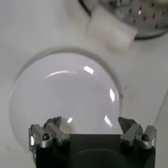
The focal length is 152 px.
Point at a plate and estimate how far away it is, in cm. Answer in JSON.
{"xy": [65, 100], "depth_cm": 45.0}
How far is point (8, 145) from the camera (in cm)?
42.4
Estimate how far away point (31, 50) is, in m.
0.42
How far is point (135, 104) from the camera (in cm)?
50.3
